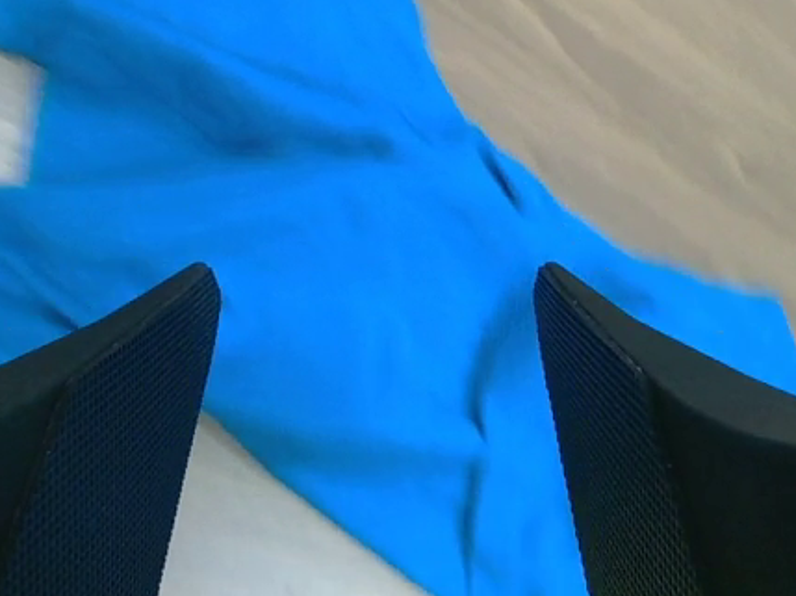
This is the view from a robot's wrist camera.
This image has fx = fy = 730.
the cloth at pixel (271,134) distance to camera	28.9 centimetres
lateral correction for the cloth	left
